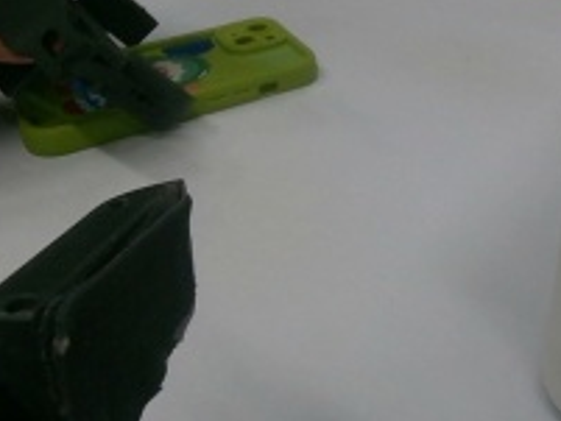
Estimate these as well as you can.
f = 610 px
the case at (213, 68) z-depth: 33.6 centimetres.
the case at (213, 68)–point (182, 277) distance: 26.0 centimetres.
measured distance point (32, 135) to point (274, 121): 11.2 centimetres.
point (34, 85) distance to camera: 33.4 centimetres.
